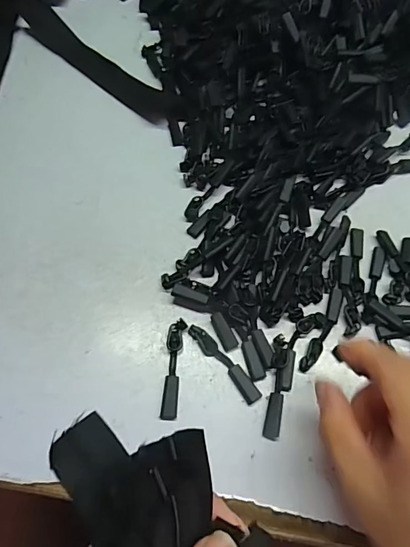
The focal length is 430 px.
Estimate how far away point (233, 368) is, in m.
0.260
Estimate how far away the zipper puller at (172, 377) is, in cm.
25.9
